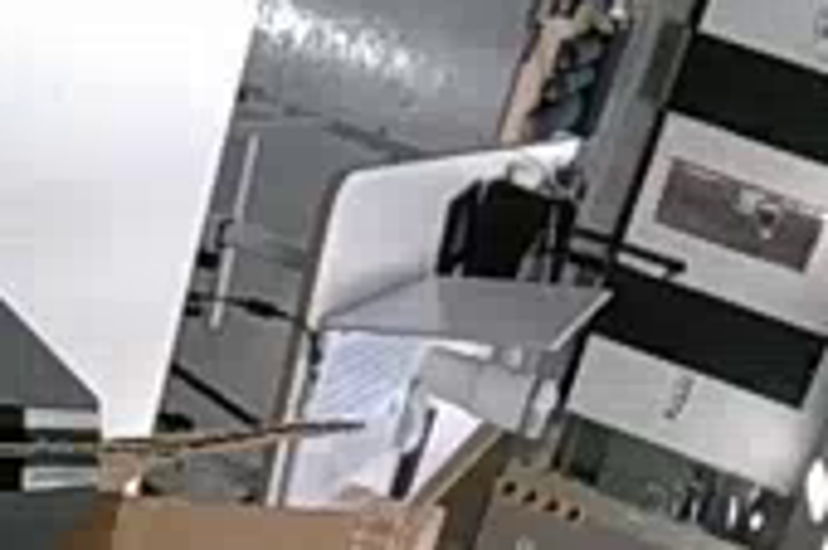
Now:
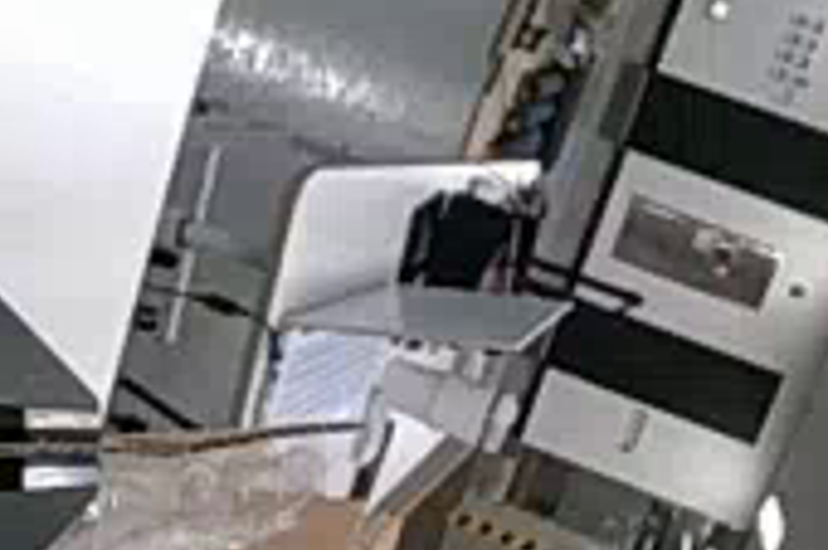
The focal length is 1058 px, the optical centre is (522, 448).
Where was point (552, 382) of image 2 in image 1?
[595, 348]
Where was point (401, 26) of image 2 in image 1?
[437, 0]
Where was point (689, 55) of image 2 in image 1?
[730, 15]
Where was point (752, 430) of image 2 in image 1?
[798, 395]
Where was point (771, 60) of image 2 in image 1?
[815, 18]
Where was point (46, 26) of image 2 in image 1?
[83, 91]
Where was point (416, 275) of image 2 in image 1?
[454, 265]
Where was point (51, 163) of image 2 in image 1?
[92, 218]
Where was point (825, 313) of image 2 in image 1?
out of view
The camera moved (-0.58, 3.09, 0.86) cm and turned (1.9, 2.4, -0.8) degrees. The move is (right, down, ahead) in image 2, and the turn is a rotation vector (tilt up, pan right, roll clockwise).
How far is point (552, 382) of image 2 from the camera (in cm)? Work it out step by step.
In image 1: (595, 348)
Lens distortion: small
Without the rotation = (595, 348) rotated by (-1.9, -2.4, 0.8) degrees = (552, 384)
Parallax in y = 384 - 382 = 2 px, too small to triangulate
Estimated depth: about 1123.4 cm
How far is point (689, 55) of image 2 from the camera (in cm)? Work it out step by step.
In image 1: (730, 15)
Lens distortion: small
Without the rotation = (730, 15) rotated by (-1.9, -2.4, 0.8) degrees = (688, 61)
Parallax in y = 61 - 55 = 6 px, too small to triangulate
Estimated depth: about 1023.6 cm
